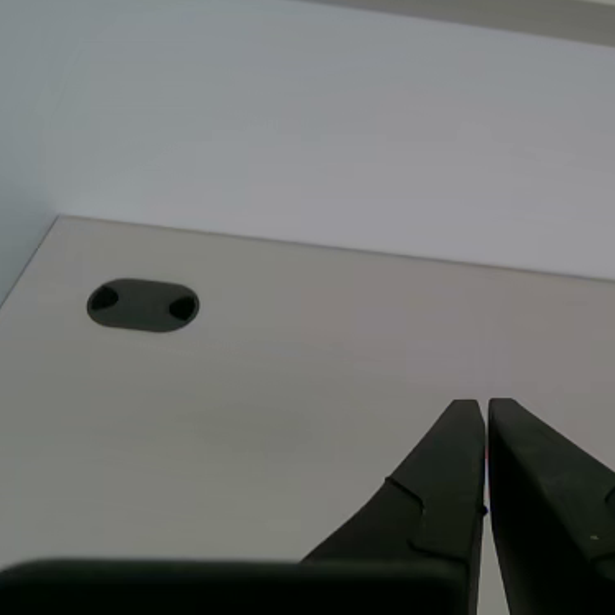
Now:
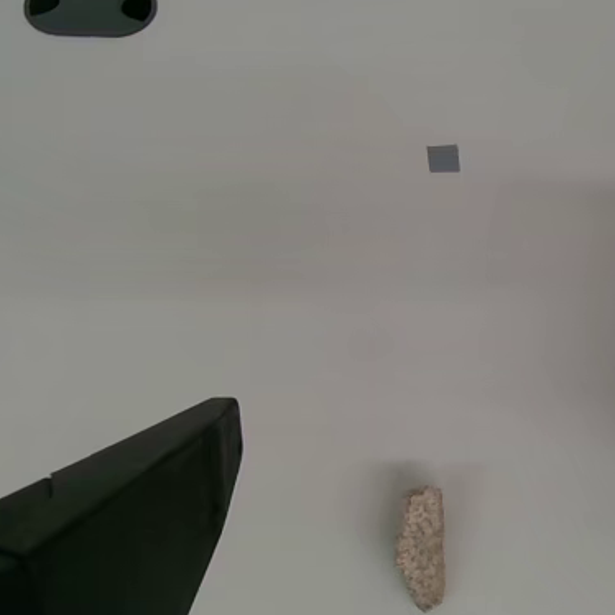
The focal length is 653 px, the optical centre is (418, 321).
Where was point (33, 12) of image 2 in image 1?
[94, 307]
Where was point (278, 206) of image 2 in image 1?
[278, 496]
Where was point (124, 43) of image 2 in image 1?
[165, 338]
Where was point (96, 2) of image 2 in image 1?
[148, 302]
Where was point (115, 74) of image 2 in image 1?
[152, 364]
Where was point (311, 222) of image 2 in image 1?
[307, 515]
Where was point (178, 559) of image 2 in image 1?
on the gripper
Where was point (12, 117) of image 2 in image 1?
[54, 395]
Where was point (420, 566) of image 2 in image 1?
out of view
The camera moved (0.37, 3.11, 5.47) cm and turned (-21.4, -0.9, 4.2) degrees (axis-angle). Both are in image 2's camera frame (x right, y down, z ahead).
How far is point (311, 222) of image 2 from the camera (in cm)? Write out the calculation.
Same point in image 1: (307, 515)
Lens distortion: small
Without the rotation = (307, 515) rotated by (21.4, 0.9, -4.2) degrees = (327, 272)
Disparity in y = 272 - 222 = 50 px
Pixels from centre = 272 - 321 = -49 px
Depth = (focal length * move down - pixels from centre * move ahead) / disparity = (653 * 3.11 - (-49) * 5.47) / 50 = (2030.83 - (-268.03)) / 50 = 2298.86 / 50 = 46.0 cm
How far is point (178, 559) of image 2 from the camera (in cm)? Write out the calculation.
Same point in image 1: it moves with the camera, so can't triangulate
Depth by eye ≈ 8.6 cm
